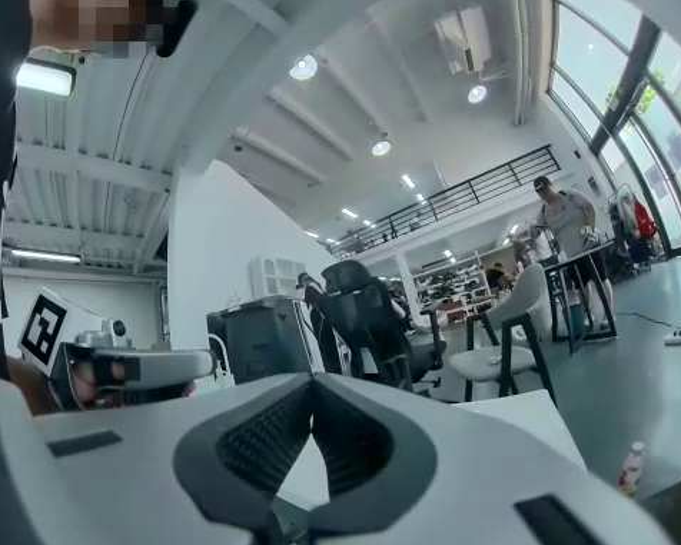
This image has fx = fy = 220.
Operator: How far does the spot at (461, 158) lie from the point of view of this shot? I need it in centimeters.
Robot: Somewhere near 547.1 centimeters.
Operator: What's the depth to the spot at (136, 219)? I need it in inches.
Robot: I'd estimate 87.3 inches.
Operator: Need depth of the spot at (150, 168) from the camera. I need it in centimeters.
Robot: 162.5 centimeters, roughly.
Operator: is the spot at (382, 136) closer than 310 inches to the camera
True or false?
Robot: true
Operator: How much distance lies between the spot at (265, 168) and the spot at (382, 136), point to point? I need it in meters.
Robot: Approximately 3.730 meters.
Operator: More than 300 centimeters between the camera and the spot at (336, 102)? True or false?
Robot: true
